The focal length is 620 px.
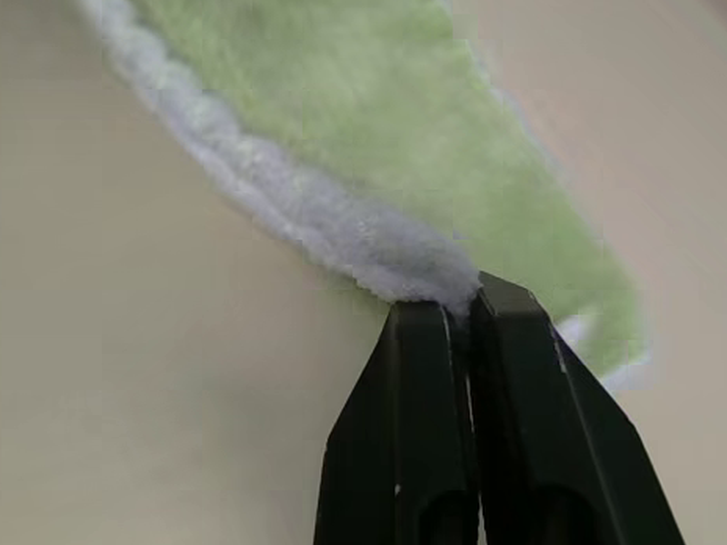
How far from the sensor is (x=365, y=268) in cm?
9.7

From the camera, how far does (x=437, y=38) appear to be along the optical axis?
0.242 metres

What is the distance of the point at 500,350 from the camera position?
0.070 metres

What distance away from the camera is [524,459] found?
2.36 inches

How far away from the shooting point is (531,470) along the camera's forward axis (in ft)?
0.193

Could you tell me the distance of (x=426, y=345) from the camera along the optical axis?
73 millimetres

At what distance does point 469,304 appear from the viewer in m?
0.084

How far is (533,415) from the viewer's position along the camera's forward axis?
63mm
